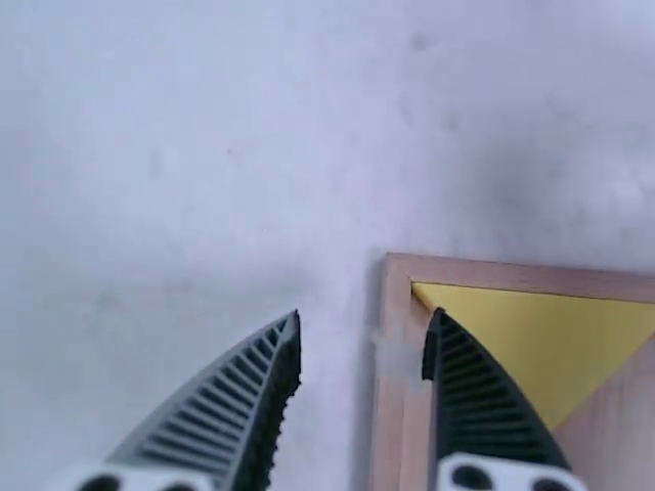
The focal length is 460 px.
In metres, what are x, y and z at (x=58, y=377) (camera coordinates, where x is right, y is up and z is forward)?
(-0.087, -0.047, 0.158)

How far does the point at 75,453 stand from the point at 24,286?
0.193 ft

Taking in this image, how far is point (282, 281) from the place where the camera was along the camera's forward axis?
164 mm

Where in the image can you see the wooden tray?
(394, 358)

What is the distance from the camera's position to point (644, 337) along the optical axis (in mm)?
158

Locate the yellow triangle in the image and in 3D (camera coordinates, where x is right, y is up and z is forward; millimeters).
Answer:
(542,327), at (75, -29, 155)

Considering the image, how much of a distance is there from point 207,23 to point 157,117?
39mm

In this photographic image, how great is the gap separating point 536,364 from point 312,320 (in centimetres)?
7.5

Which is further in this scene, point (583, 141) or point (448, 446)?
point (583, 141)

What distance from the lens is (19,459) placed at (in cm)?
15.5

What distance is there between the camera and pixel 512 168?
0.170 m

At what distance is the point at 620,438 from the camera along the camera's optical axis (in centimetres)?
16.0

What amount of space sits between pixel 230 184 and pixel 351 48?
67 mm

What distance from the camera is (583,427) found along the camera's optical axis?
15.9cm

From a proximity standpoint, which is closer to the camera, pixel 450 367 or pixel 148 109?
pixel 450 367

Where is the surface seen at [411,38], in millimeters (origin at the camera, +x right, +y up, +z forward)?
(35, 74, 172)

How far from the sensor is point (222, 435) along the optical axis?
0.089 metres

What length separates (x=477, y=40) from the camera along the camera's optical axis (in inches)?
6.81

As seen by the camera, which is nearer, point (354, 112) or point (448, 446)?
point (448, 446)
